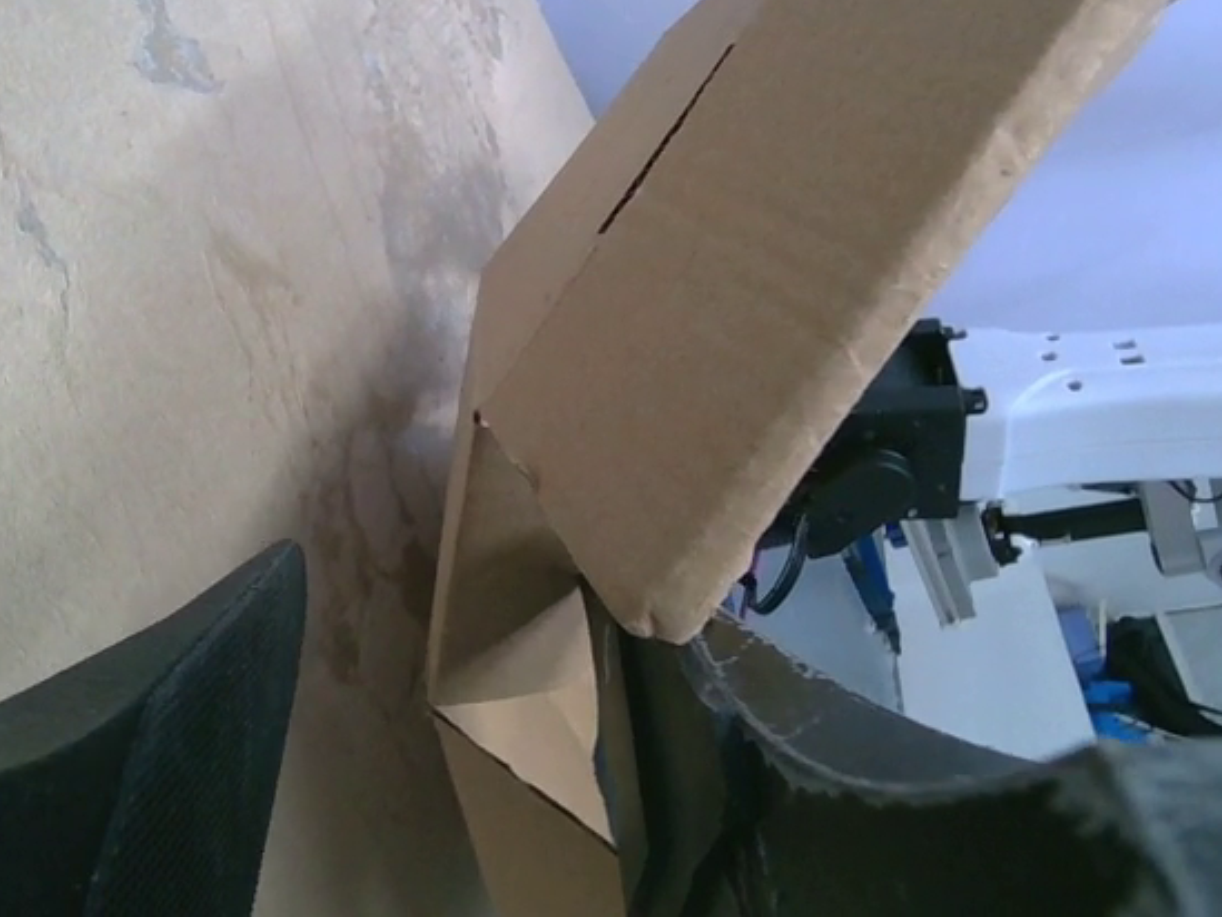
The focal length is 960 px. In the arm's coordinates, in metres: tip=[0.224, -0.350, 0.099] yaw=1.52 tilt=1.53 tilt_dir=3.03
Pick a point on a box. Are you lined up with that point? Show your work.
Box: pixel (611, 477)
Spot straight below the gripper: (83, 664)
Offset right in the picture ≈ -0.021 m (measured in the arm's xy plane; from this camera angle, the point appears right of the landing spot)
Offset up in the picture ≈ -0.012 m (measured in the arm's xy plane; from this camera angle, the point appears above the landing spot)
Picture right, in the arm's axes = (cos(yaw), sin(yaw)) = (cos(1.52), sin(1.52)) = (0.051, 0.999)
Picture up, in the arm's axes = (-sin(yaw), cos(yaw)) = (-0.999, 0.051)
Move = offset right × picture right + offset up × picture up = -0.021 × (0.051, 0.999) + (-0.012) × (-0.999, 0.051) = (0.011, -0.022) m
Goal = tip + move = (0.224, -0.350) + (0.011, -0.022) = (0.235, -0.372) m
Distance to move = √(0.011² + (-0.022)²) = 0.025 m
Lined up (within 0.02 m)? 0.025 ≥ 0.02, so no
